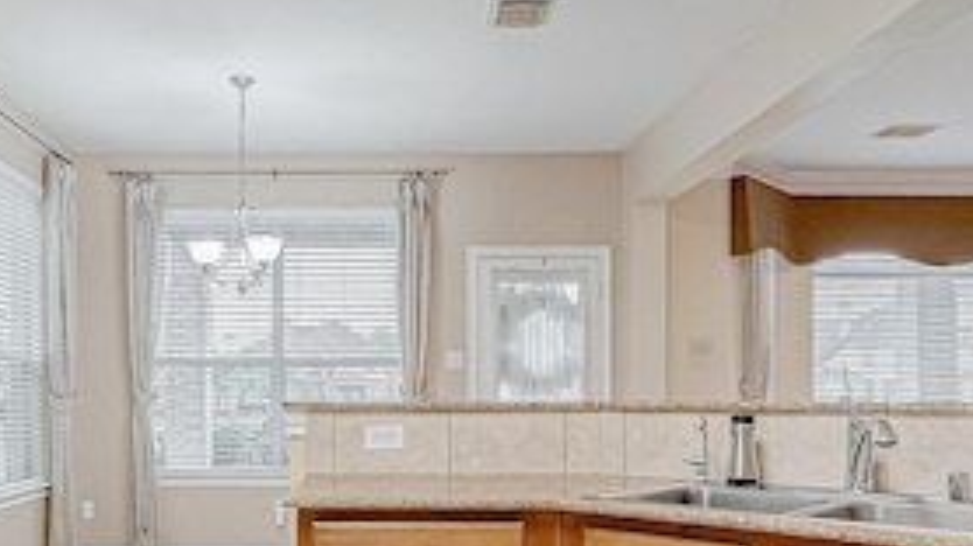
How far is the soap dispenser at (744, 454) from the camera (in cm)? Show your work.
Endpoints: (744, 413), (744, 487)
Physical size ≈ 20.0 cm
Size in the image = 487 - 413 = 74 px
Focal length ≈ 940 px
Depth = focal length × physical size / size in the image = 940 × 20.0 / 74 = 254.1 cm
